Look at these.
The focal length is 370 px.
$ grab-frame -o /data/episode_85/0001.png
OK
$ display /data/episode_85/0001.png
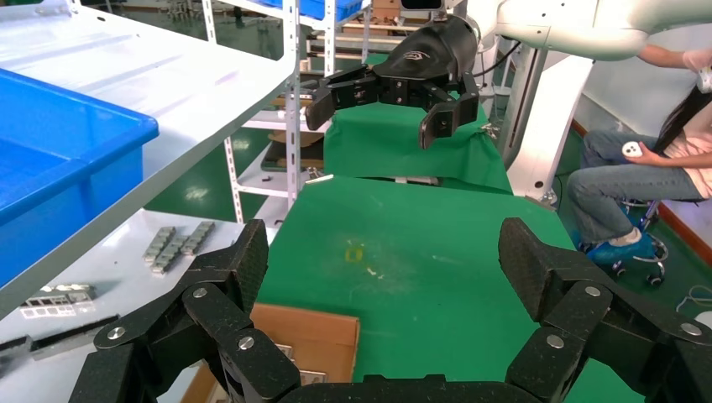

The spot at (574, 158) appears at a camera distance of 3.254 metres.
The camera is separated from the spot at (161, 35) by 0.782 metres.
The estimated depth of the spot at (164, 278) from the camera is 0.784 metres.
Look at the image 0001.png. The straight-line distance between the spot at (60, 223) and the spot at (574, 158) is 3.718 metres.
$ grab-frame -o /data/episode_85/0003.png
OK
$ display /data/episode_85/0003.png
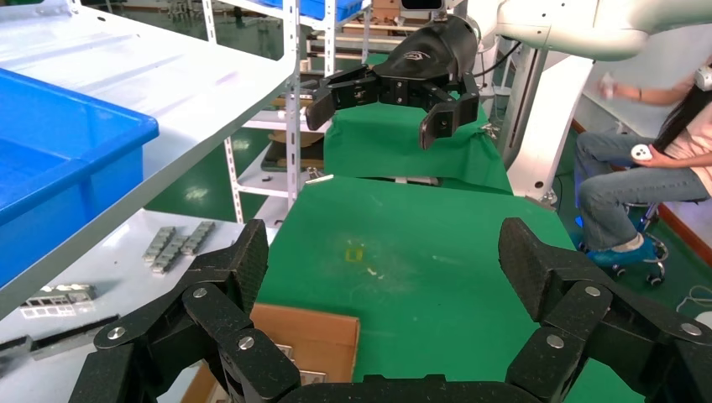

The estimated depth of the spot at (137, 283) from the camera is 0.764 metres.
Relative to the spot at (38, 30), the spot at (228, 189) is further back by 1.718 metres.
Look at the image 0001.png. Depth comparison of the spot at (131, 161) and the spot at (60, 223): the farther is the spot at (131, 161).
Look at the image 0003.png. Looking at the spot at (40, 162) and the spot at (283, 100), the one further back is the spot at (283, 100).
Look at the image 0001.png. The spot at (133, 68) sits 0.640 metres from the camera.
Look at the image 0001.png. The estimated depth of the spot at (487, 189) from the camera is 1.423 metres.
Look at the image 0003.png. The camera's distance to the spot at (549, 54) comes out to 1.669 metres.
